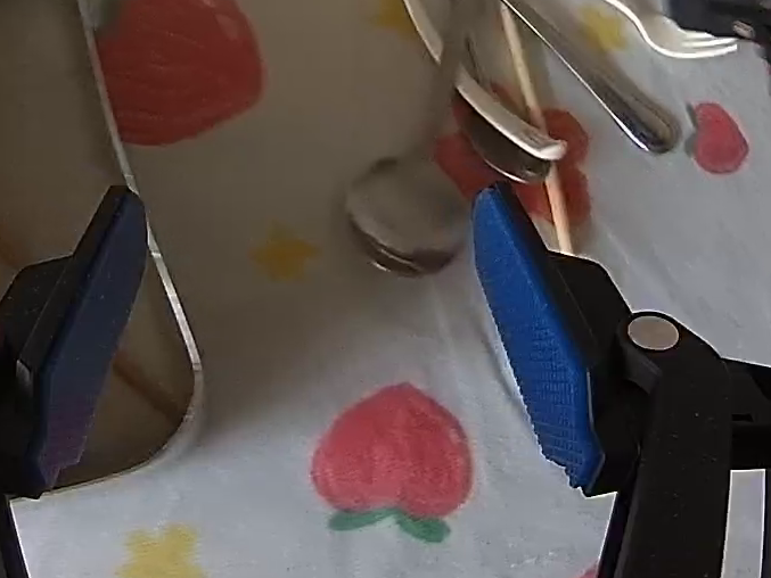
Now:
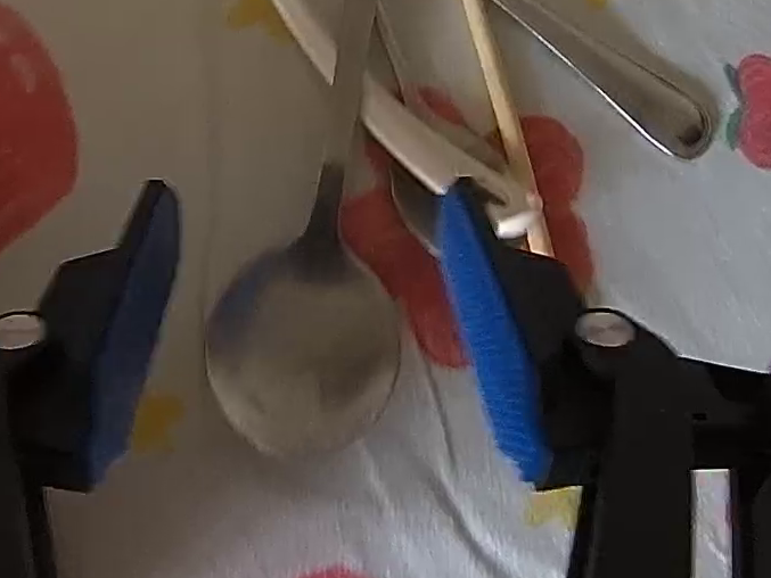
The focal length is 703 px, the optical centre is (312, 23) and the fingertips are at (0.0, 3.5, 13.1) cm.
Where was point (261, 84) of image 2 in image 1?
[390, 63]
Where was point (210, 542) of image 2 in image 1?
[323, 353]
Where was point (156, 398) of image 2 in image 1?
[295, 241]
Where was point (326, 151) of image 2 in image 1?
[429, 104]
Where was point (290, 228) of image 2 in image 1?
[401, 146]
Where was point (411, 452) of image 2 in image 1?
[467, 303]
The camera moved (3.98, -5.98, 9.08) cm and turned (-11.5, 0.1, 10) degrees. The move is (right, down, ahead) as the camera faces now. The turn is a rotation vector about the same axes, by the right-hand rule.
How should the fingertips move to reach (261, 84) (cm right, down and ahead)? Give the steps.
Same point in image 1: (390, 63)
Lens distortion: small
Without the rotation = (390, 63) rotated by (11.5, -0.1, -10) degrees = (383, -92)
Disparity in y = -92 - 84 = -176 px
Pixels from centre = -92 - 23 = -115 px
Depth = (focal length * move down - pixels from centre * move ahead) / disparity = (703 * (-5.98) - (-115) * 9.08) / (-176) = (-4203.94 - (-1044.2)) / (-176) = -3159.74 / (-176) = 18.0 cm
Right of the camera = (x - centre x) * depth / focal length = (261 - 312) * 18.0 / 703 = -1.3 cm
Down from the camera = (y - centre y) * depth / focal length = (84 - 23) * 18.0 / 703 = 1.6 cm
Offset = (right, down, depth) - fingertips = (-1.3, 1.6, 18.0) - (0.0, 3.5, 13.1) = (-1.3, -1.9, 4.9) cm
Between the fingers? no
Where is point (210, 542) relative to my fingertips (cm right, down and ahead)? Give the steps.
Same point in image 1: (323, 353)
Lens distortion: too large to triangulate
Depth ≈ 12.7 cm
Right of the camera ≈ -2.3 cm
Down from the camera ≈ 11.9 cm
Offset = (right, down, depth) - fingertips = (-2.3, 11.9, 12.7) - (0.0, 3.5, 13.1) = (-2.3, 8.4, -0.4) cm
Between the fingers? no
